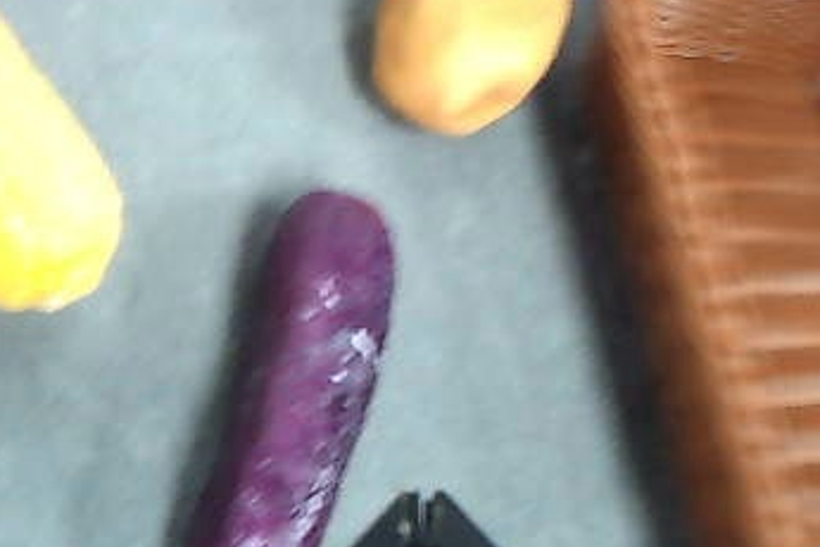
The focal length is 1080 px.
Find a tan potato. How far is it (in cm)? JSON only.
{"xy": [476, 10], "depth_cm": 32.7}
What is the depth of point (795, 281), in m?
0.431
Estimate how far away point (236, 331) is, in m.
0.314
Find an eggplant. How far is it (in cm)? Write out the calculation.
Pixel: (305, 381)
Endpoints: (216, 459), (337, 496)
Span in pixels = √((337 − 216)² + (496 − 459)²) = 127 px
Physical span ≈ 3.2 cm
Distance = focal length × physical span / span in pixels = 1080 × 3.2 / 127 = 27.2 cm
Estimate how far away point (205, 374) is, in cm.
30.6
